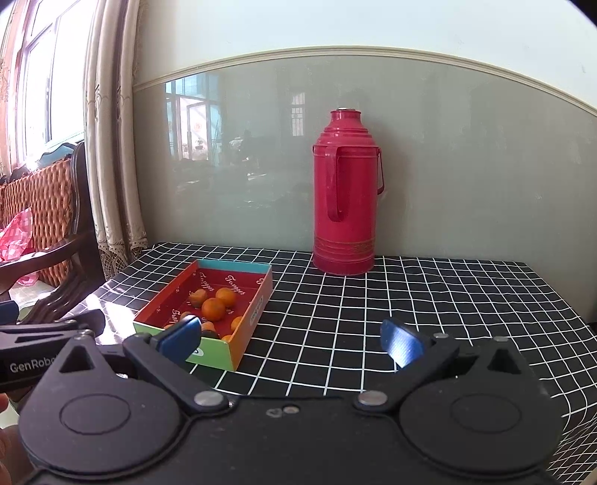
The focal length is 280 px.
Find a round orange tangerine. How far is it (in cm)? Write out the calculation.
Pixel: (212, 309)
Edges: (204, 302), (222, 317)
Size in the image = √((222 − 204)² + (317 − 302)²) = 23 px
Physical size ≈ 4.0 cm
Depth = focal length × physical size / size in the image = 280 × 4.0 / 23 = 48.7 cm
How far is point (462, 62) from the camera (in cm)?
48.0
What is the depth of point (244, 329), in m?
0.39
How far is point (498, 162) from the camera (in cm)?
55.3
